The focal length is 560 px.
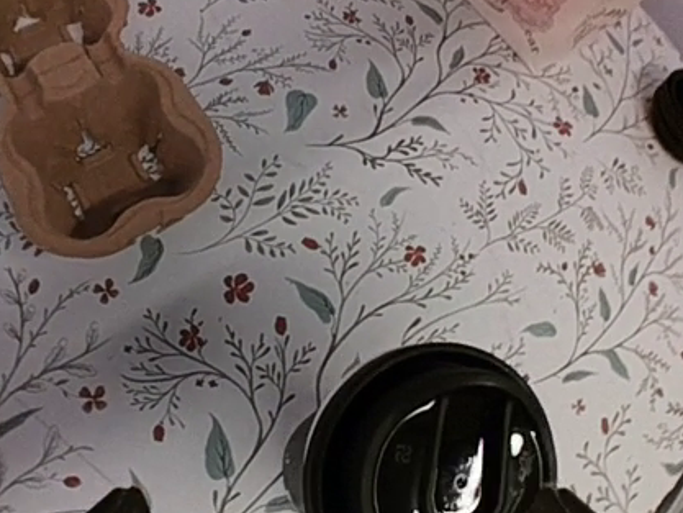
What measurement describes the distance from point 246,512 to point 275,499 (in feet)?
0.05

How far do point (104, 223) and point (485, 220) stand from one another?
0.747ft

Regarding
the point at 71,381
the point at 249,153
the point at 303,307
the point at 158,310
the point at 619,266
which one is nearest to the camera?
the point at 71,381

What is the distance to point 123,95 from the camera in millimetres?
276

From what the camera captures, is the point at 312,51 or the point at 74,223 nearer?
the point at 74,223

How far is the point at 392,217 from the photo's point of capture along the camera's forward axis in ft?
1.08

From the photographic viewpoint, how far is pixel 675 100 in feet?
1.35

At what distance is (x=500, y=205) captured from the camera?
35.5cm

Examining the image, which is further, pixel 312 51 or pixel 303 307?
pixel 312 51

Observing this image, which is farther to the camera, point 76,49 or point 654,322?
point 654,322

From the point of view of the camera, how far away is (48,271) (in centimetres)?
25.9

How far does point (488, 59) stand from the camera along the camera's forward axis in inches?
15.87

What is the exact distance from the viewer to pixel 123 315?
264 millimetres

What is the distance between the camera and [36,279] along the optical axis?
0.838ft

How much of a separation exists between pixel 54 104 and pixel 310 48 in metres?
0.17

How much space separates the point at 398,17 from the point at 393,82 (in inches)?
2.62

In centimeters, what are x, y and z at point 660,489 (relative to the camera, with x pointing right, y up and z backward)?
(21.8, -16.1, -31.8)

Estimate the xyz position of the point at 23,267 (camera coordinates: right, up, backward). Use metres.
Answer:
(-0.163, -0.007, -0.255)

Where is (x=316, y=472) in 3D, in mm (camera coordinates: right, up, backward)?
(-7, -63, -155)

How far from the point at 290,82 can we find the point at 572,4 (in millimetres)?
211

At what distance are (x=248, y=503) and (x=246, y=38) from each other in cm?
27.8

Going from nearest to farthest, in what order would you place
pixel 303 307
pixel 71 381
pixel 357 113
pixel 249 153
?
pixel 71 381, pixel 303 307, pixel 249 153, pixel 357 113

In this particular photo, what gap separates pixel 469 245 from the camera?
1.106ft
